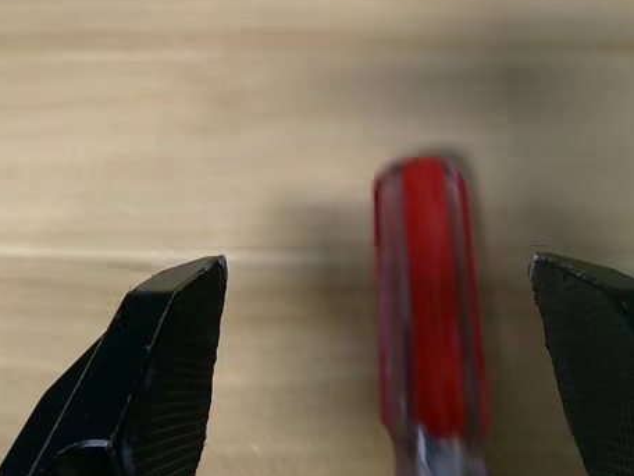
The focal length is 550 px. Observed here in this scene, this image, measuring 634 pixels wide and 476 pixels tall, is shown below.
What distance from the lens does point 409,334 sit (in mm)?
132

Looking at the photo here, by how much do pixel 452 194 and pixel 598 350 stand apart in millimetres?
73

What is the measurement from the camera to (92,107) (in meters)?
0.192

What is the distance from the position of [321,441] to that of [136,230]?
85mm

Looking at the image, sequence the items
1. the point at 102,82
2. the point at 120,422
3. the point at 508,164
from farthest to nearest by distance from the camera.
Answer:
the point at 102,82 → the point at 508,164 → the point at 120,422

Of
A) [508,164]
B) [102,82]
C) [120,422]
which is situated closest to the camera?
[120,422]

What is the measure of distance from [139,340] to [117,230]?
4.44 inches

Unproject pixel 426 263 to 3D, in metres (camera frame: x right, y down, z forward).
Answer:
(0.027, 0.006, 0.137)

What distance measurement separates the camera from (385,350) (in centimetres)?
13.6

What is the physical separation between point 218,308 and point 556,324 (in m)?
0.060

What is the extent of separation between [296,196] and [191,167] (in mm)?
37

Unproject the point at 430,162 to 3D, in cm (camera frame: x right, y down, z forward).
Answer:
(3.1, -2.1, 14.8)

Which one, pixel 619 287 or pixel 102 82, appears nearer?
pixel 619 287

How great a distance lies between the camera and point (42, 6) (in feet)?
0.701

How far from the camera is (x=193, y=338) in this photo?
8.4 cm

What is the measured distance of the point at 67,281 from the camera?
0.557 ft

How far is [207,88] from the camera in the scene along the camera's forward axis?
0.188 m

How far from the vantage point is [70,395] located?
0.065m

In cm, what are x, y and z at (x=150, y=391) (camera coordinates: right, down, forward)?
(-2.0, 1.9, 6.7)

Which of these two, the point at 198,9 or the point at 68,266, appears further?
the point at 198,9

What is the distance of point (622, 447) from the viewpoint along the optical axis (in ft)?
0.237

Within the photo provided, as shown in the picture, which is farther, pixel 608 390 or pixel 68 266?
pixel 68 266

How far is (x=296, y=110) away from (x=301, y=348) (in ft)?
0.255
